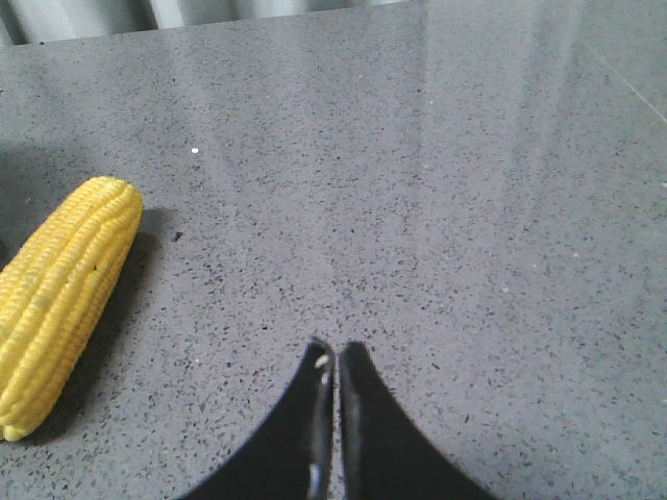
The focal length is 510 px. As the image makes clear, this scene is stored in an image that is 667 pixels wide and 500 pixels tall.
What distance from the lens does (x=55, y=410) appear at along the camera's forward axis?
0.242 metres

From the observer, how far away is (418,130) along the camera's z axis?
1.290 feet

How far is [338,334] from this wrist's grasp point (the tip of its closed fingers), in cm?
14.6

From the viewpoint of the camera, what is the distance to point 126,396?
0.246 m

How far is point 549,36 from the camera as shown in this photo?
494mm

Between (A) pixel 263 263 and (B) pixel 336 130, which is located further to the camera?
(B) pixel 336 130

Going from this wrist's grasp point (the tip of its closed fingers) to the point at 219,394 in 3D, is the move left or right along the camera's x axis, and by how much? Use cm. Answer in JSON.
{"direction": "left", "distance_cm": 5.7}

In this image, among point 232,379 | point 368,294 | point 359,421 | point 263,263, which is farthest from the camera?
point 263,263

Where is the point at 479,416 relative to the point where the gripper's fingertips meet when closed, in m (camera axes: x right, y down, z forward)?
(0.062, 0.047, 0.110)

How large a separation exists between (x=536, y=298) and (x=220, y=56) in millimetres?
389

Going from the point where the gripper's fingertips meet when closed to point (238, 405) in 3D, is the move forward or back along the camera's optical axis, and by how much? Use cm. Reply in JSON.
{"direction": "forward", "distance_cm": 12.1}

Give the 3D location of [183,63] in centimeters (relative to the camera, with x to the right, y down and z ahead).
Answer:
(-15.1, -17.3, 50.5)

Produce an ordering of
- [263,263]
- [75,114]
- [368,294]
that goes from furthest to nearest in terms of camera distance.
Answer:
[75,114], [263,263], [368,294]

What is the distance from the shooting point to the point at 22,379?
0.712ft

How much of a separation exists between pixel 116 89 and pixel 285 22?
198 mm

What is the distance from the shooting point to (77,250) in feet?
0.853

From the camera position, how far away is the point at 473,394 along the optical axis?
23.5 cm

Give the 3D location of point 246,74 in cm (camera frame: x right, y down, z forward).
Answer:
(-8.6, -15.4, 48.0)

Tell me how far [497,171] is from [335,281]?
0.146 metres

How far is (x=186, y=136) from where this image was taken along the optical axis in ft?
1.342

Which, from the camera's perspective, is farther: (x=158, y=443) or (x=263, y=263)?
(x=263, y=263)

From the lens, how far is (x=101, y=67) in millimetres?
510

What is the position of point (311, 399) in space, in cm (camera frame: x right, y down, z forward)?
(-0.5, 2.8, 8.8)

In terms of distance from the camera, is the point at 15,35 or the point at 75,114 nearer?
the point at 75,114

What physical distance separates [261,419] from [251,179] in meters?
0.181

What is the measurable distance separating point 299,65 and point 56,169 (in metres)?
0.231

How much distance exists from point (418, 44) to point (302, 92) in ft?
0.450
